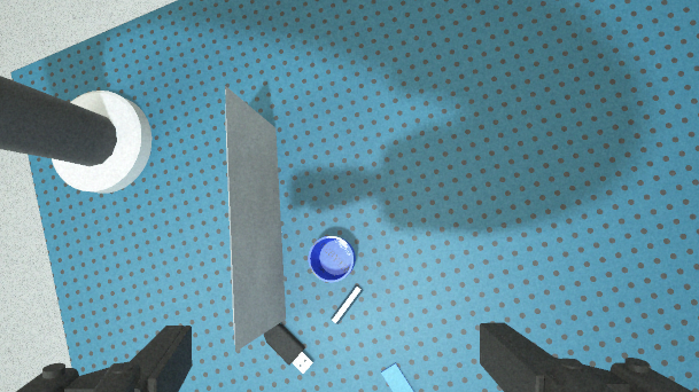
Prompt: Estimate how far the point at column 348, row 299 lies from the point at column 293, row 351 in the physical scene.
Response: around 0.06 m

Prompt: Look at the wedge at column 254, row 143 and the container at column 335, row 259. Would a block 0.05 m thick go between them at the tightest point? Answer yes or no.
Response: no

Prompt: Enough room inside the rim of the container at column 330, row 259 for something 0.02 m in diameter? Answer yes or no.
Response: yes

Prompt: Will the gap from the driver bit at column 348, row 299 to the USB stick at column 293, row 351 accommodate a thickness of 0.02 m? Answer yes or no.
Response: yes

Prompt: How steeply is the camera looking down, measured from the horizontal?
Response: around 82°

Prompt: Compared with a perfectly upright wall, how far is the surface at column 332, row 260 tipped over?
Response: around 90°

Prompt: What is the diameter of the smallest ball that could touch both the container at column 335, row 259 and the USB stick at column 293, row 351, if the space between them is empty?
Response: around 0.05 m

